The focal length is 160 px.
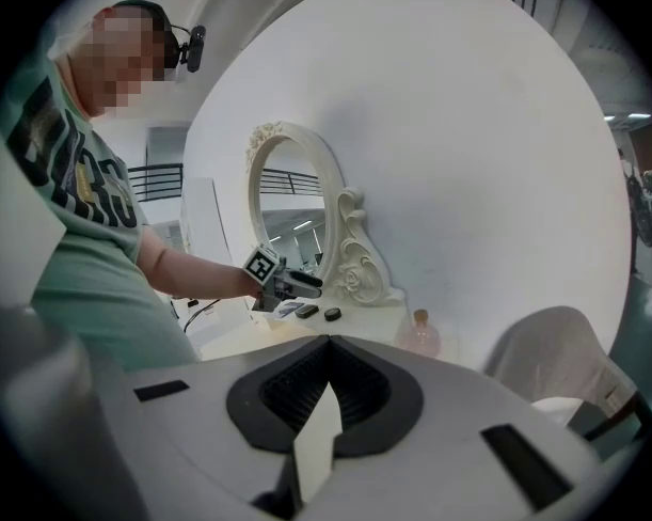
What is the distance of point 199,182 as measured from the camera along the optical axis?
3.569 feet

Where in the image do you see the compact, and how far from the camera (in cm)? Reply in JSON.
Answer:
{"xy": [332, 314], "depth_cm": 45.1}

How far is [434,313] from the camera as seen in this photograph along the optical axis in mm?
355

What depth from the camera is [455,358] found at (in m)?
0.27

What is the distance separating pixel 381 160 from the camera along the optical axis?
0.33 m

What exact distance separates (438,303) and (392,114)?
47.0 cm

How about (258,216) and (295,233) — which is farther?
(258,216)

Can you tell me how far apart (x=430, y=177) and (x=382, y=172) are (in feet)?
0.36

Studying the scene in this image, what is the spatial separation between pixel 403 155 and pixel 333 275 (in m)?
0.38

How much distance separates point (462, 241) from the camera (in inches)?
10.96

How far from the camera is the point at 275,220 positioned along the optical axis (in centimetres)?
71.0

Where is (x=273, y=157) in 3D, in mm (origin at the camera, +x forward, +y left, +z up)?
(607, 228, 448)

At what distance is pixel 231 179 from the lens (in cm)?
89.2

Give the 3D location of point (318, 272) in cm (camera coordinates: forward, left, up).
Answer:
(52.8, 2.5, -4.1)

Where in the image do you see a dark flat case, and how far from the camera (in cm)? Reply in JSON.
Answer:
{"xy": [305, 310], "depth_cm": 54.0}

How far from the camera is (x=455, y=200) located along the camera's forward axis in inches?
10.48

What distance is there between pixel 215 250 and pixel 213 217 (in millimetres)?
290

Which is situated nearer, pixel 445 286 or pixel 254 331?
pixel 445 286

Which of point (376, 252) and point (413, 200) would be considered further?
point (376, 252)
